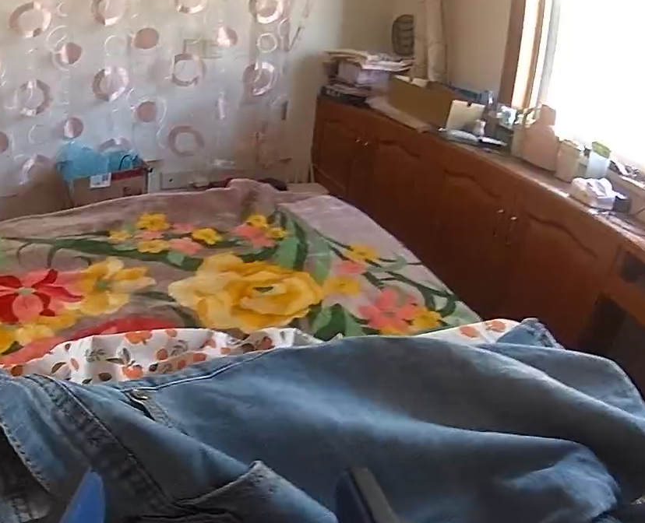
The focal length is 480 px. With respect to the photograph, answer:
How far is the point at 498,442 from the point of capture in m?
0.278

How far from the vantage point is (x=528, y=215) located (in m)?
1.412

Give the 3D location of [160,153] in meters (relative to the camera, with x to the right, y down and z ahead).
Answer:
(-0.632, -0.458, 1.859)

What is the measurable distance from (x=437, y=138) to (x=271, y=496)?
163.7 cm

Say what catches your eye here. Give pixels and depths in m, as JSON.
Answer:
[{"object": "crumpled blue pants", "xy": [387, 430], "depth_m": 0.275}, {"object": "bed", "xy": [107, 282], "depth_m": 0.880}]

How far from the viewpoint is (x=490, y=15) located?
5.774 ft

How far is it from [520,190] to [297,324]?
0.950 meters

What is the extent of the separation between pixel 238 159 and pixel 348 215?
0.824m

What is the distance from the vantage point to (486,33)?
1.804 m

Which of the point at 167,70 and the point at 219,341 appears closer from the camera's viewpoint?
the point at 219,341

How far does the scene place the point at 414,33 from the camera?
1982mm

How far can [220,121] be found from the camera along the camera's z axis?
6.338 ft

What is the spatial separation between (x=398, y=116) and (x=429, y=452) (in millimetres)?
1724

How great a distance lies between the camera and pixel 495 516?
0.243 metres

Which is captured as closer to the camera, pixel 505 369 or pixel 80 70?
pixel 505 369

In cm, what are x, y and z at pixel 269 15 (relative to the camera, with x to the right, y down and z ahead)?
(-16.3, -104.6, 183.7)

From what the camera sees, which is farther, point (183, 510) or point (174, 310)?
point (174, 310)

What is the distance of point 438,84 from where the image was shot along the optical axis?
74.27 inches
